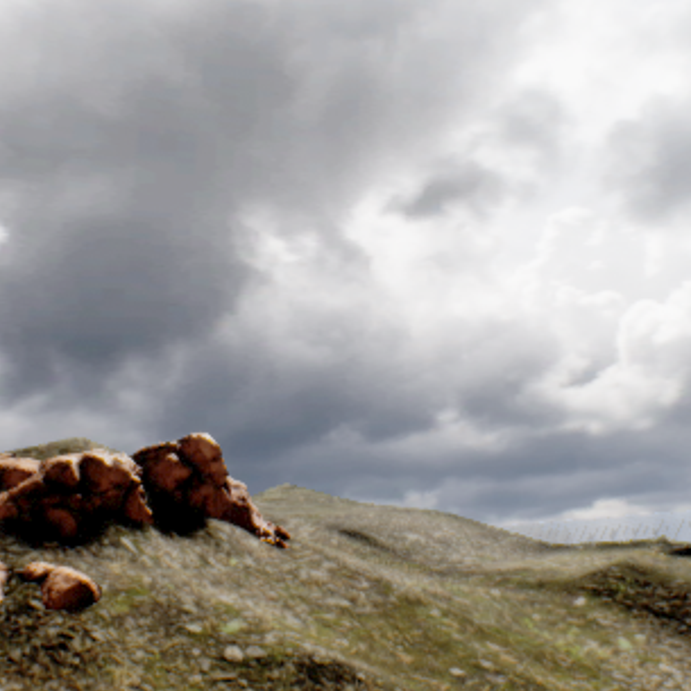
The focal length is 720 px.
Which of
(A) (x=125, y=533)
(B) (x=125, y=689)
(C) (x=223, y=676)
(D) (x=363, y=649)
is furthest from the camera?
(A) (x=125, y=533)

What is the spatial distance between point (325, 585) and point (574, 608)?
21524mm

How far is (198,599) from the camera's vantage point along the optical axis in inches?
2011

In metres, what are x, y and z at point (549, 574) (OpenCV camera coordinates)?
(19.75, 21.41, 74.68)

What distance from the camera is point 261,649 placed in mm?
47025

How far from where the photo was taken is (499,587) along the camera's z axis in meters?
71.6

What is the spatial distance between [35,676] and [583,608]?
4351cm

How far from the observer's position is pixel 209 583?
55202 mm

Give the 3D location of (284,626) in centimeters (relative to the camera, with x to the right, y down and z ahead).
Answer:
(-394, 1764, 5060)

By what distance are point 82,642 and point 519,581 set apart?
4297cm

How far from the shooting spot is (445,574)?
255 feet

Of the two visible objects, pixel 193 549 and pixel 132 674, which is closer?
pixel 132 674

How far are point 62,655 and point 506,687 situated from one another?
1037 inches

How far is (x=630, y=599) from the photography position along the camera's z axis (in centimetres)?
6558

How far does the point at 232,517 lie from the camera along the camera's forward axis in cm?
6864

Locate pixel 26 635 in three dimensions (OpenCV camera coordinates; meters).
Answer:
(-17.87, 15.76, 43.95)

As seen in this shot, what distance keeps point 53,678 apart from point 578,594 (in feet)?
145

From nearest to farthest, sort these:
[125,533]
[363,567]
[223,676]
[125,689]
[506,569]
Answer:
[125,689] < [223,676] < [125,533] < [363,567] < [506,569]

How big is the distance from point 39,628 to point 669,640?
45.1 m

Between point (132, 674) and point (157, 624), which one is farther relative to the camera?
point (157, 624)

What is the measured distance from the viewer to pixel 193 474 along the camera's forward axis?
6703 centimetres

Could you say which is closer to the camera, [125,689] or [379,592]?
[125,689]

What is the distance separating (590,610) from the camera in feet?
212
